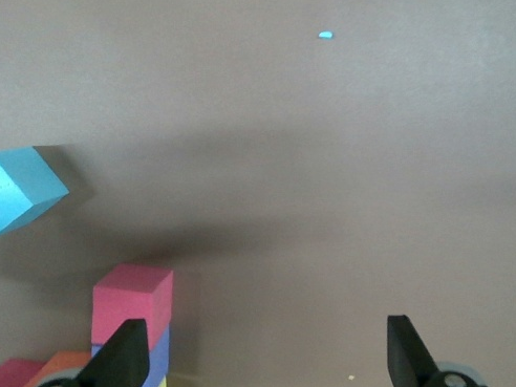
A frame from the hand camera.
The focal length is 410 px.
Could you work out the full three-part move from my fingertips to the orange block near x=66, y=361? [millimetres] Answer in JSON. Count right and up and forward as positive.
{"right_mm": -241, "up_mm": -180, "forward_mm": 265}

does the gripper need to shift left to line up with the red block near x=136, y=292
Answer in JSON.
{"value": true}

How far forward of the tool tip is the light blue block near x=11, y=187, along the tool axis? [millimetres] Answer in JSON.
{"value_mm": 208}

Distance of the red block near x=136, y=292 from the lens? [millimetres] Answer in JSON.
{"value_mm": 378}

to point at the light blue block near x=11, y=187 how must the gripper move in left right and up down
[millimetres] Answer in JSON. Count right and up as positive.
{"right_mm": -246, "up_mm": 24}

